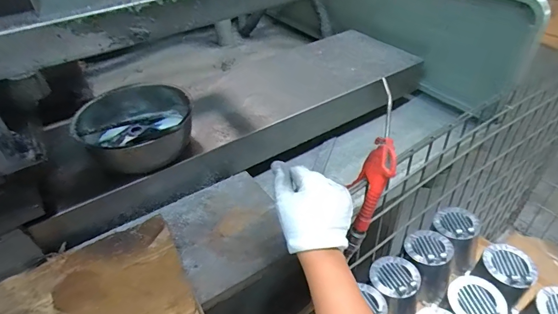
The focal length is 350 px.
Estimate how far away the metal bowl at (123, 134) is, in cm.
60.1
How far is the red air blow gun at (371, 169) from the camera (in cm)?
48.0
